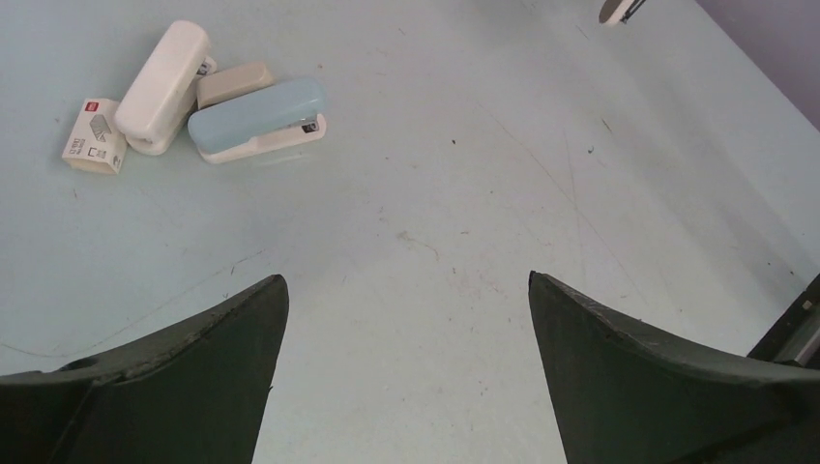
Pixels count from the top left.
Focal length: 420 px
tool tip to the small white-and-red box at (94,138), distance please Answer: roughly 29.2 cm
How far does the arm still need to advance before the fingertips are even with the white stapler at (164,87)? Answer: roughly 19.9 cm
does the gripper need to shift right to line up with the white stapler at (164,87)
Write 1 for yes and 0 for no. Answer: 0
